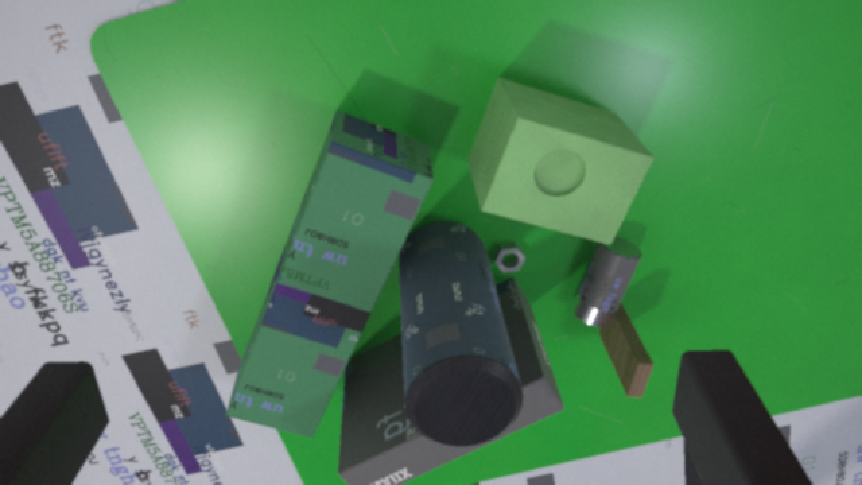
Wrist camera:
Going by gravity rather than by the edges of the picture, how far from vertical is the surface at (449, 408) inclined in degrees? 90
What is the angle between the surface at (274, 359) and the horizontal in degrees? 0
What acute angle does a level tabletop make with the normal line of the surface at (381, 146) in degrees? 0
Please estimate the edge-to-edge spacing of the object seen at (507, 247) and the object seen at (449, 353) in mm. 5
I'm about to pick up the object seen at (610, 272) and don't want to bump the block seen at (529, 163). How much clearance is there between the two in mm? 30
